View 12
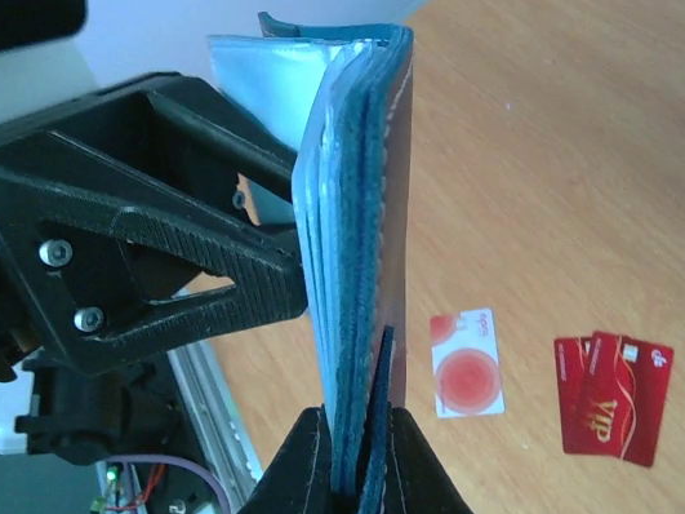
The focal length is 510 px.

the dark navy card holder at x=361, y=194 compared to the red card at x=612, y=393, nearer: The dark navy card holder.
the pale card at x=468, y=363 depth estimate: 41.4cm.
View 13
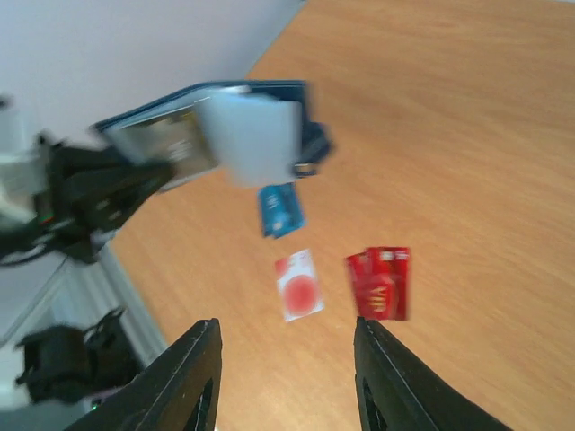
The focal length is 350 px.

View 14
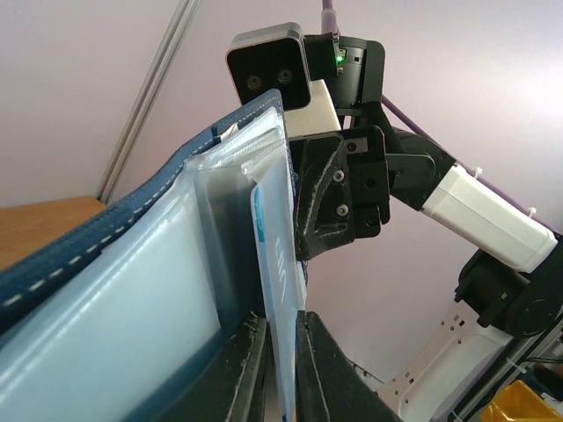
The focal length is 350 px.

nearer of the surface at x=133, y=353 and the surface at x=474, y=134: The surface at x=133, y=353.
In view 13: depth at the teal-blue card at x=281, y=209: 52.6cm.
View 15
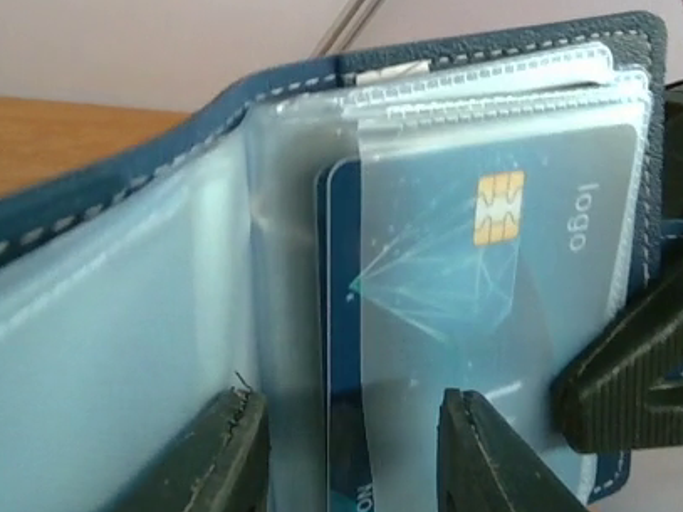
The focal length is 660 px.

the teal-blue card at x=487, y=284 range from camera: 10.1cm.
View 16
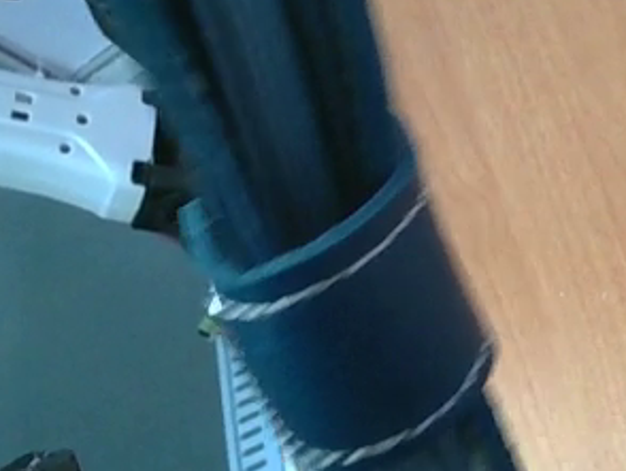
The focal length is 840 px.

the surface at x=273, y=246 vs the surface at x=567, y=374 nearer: The surface at x=273, y=246.
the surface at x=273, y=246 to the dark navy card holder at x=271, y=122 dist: 1.1cm.
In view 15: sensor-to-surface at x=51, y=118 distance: 64.6cm.
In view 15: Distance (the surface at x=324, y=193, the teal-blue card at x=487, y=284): 3.3cm.
